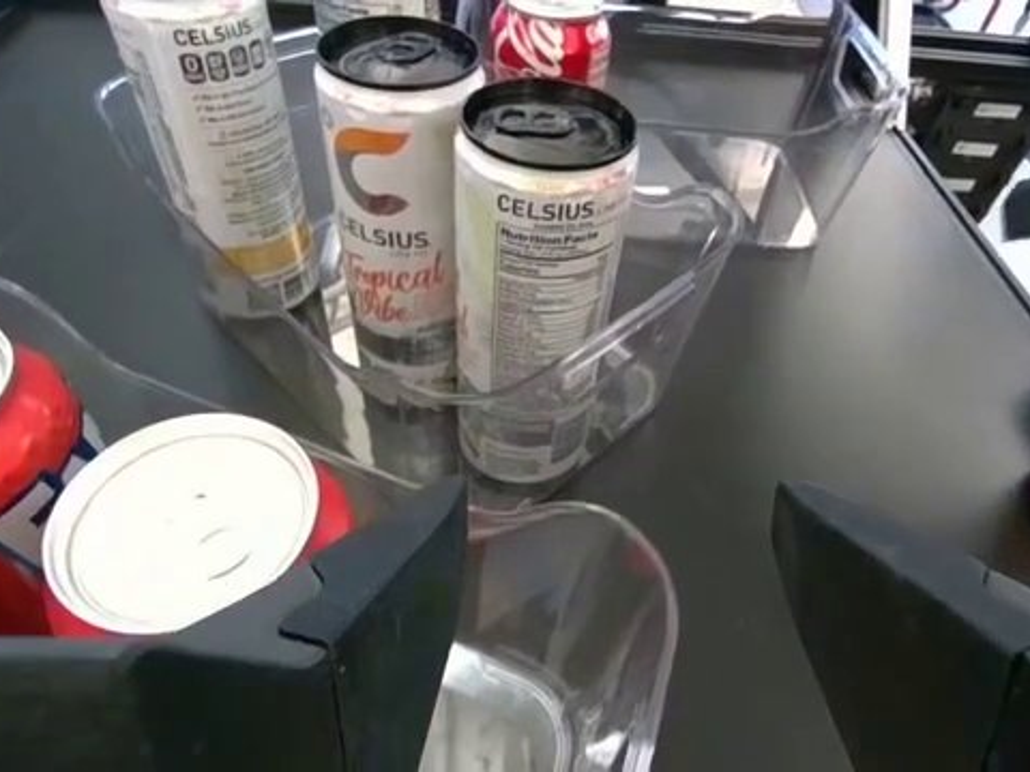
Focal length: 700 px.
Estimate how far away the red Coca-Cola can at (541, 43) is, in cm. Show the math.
Actual size: about 6.4 cm
Opposite edges: (492, 43), (610, 43)
Apparent size = 610 - 492 = 118 px
Distance from the camera = focal length * actual size / apparent size = 700 * 6.4 / 118 = 38.0 cm
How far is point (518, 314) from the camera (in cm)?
23.1
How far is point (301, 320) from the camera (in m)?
0.359
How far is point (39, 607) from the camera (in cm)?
18.8
